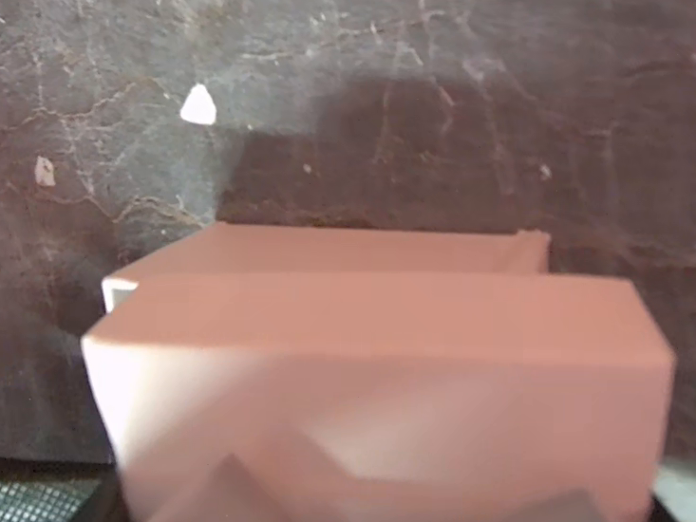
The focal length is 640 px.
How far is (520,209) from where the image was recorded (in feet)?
0.385

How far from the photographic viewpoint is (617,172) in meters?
0.109

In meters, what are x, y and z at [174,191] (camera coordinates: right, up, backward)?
(-0.039, 0.016, -0.145)

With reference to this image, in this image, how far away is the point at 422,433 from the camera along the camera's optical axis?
8.0cm

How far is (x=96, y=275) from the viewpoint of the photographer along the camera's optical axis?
0.160 meters

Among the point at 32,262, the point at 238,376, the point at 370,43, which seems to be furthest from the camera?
the point at 32,262

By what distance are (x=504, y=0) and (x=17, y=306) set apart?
0.142 meters

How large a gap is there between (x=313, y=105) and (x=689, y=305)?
0.249ft

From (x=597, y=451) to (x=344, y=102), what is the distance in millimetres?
73

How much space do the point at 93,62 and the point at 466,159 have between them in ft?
0.289

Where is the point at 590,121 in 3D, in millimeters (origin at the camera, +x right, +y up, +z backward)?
(42, 23, -108)

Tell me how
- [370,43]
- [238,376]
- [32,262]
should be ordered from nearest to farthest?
[238,376] → [370,43] → [32,262]

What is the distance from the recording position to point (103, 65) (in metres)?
0.142

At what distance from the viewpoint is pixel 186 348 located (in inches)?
3.33

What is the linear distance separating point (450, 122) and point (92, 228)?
91 mm

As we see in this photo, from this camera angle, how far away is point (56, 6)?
0.142 meters

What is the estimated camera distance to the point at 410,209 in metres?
0.125

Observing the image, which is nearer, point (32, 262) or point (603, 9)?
point (603, 9)

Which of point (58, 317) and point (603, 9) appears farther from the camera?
point (58, 317)

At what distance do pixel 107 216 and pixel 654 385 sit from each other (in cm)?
12.3

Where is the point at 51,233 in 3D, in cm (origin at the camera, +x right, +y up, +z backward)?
(-7.4, 0.8, -16.2)

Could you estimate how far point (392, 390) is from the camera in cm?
8.0

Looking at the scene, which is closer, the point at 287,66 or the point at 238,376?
the point at 238,376
